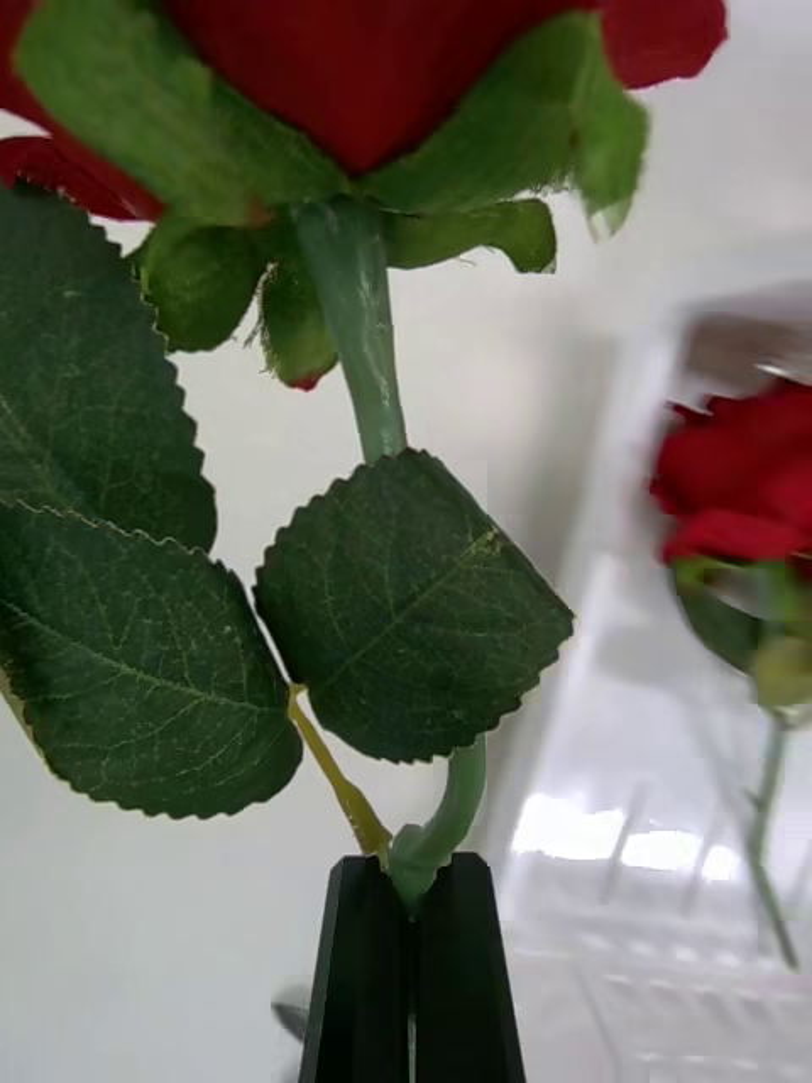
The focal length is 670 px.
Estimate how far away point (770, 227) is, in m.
0.286
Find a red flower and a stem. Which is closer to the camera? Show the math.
Red flower: pixel (735, 479), depth: about 23.3 cm
Stem: pixel (773, 765), depth: about 33.7 cm
Depths: 23.3 < 33.7
Answer: red flower
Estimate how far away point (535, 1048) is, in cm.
29.7
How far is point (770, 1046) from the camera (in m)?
0.327
